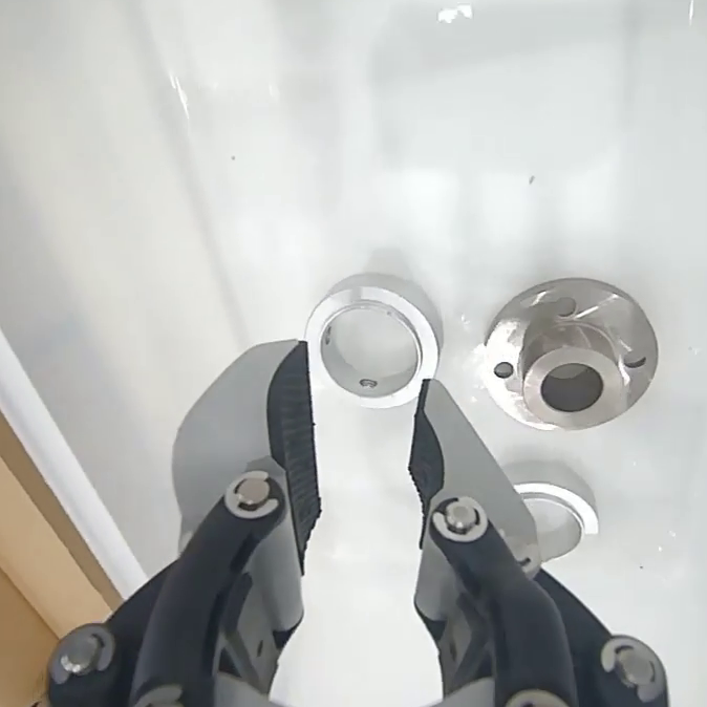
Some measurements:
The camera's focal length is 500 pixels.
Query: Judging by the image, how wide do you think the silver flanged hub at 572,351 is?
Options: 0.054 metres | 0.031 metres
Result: 0.054 metres
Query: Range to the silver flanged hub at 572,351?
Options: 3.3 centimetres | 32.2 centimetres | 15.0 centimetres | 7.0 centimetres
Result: 15.0 centimetres
